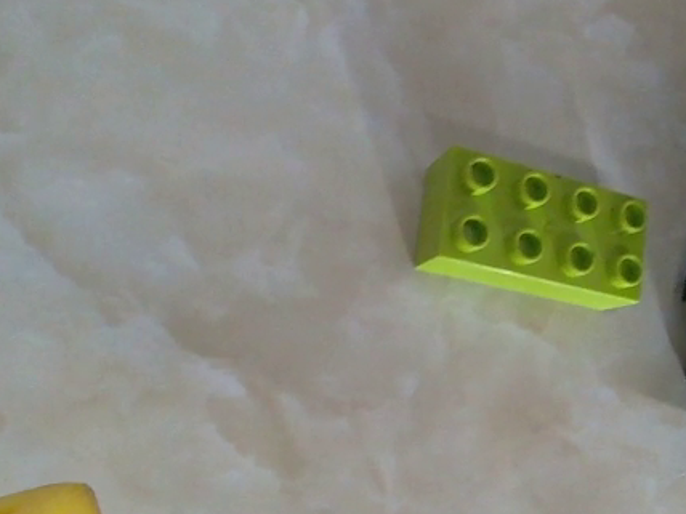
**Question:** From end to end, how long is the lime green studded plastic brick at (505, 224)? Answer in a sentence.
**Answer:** The span of the lime green studded plastic brick at (505, 224) along its longest direction is 65 mm.

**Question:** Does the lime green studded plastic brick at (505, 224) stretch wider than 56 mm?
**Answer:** Nope.

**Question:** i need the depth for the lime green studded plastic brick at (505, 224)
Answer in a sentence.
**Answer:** The distance from the camera to the lime green studded plastic brick at (505, 224) is 170 mm.

